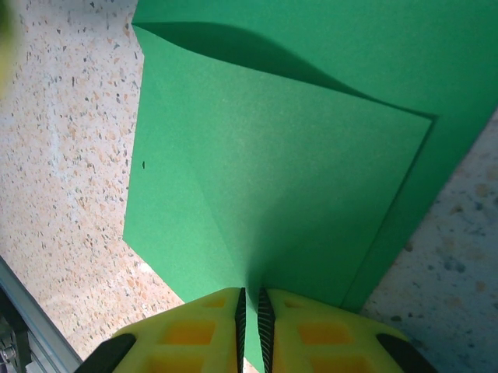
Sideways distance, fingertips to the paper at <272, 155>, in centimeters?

Right 0.4 cm.

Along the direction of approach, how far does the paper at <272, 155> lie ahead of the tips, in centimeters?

0.7 cm.

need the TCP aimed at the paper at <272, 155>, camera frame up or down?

Up.

